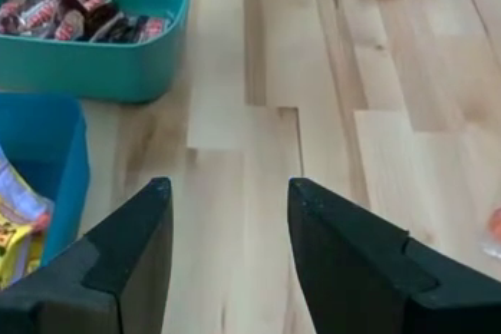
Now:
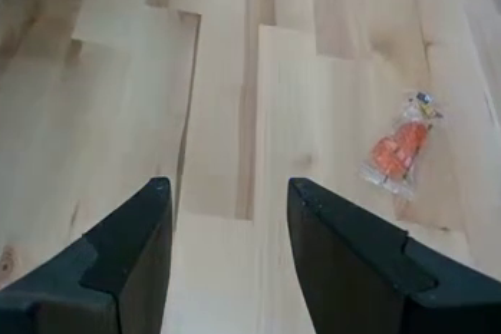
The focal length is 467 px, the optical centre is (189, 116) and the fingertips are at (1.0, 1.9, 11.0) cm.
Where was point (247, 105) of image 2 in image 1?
[358, 190]
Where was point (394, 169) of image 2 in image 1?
out of view
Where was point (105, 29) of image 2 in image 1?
[214, 134]
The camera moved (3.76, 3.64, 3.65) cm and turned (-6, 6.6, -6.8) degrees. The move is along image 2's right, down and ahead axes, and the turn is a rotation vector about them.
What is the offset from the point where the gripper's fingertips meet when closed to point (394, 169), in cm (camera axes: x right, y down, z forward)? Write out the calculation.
Match in image 1: out of view, so can't triangulate
Depth ≈ 29.6 cm
Right of the camera = (x - centre x) × depth / focal length = (394 - 189) × 29.6 / 467 = 13.0 cm
Down from the camera = (y - centre y) × depth / focal length = (169 - 116) × 29.6 / 467 = 3.4 cm
From the fingertips = (right, down, depth) - fingertips = (13.0, 3.4, 29.6) - (1.0, 1.9, 11.0) = (12.0, 1.5, 18.6) cm
If I closed now, would that point be between the fingertips? no
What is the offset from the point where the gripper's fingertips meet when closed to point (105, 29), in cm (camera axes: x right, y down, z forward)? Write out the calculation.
Match in image 1: (214, 134)
Lens distortion: small
Without the rotation = (214, 134) rotated by (6, -6.6, 6.8) degrees = (161, 85)
Parallax in x = 161 - 105 = 56 px
Pixels from centre = 161 - 189 = -28 px
Depth = (focal length × move right - pixels from centre × move ahead) / parallax = (467 × 3.76 - (-28) × 3.65) / 56 = (1755.92 - (-102.2)) / 56 = 1858.12 / 56 = 33.2 cm
Right of the camera = (x - centre x) × depth / focal length = (105 - 189) × 33.2 / 467 = -6.0 cm
Down from the camera = (y - centre y) × depth / focal length = (29 - 116) × 33.2 / 467 = -6.2 cm
From the fingertips = (right, down, depth) - fingertips = (-6.0, -6.2, 33.2) - (1.0, 1.9, 11.0) = (-7.0, -8.1, 22.2) cm
If I closed now, would that point be between the fingertips? no
